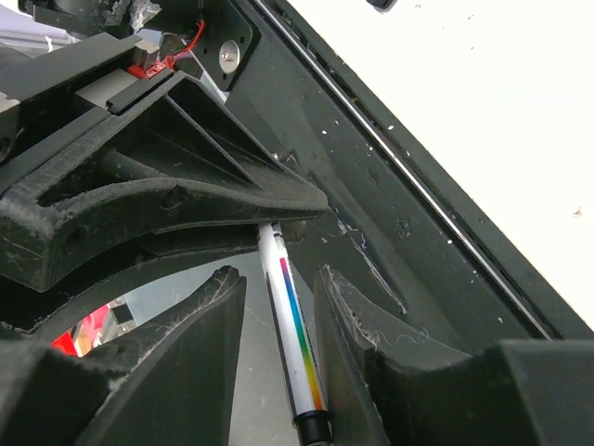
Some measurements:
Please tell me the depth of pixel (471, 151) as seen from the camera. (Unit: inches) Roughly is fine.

10 inches.

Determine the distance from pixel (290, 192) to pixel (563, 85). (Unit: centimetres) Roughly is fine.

16 centimetres.

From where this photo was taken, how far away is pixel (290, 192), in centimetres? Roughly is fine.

17 centimetres.

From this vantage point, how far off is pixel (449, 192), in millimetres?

270 millimetres.

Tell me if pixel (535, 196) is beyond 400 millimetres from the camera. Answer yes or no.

No.

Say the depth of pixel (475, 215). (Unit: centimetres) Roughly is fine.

26 centimetres.

